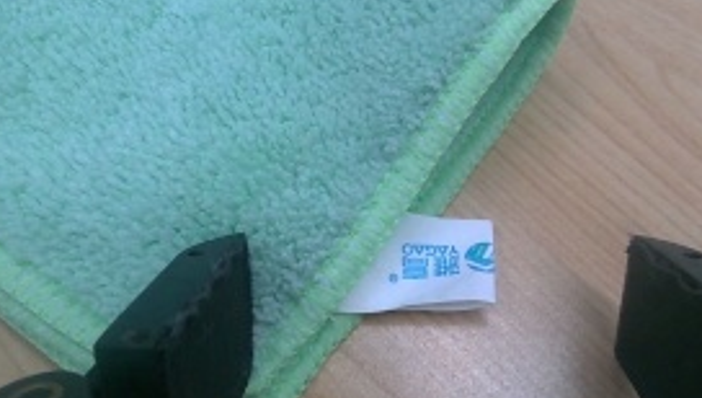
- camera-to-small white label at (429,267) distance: 108 mm
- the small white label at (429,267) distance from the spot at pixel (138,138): 59 mm
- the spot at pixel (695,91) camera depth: 131 mm
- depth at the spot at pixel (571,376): 100 mm
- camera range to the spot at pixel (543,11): 97 mm
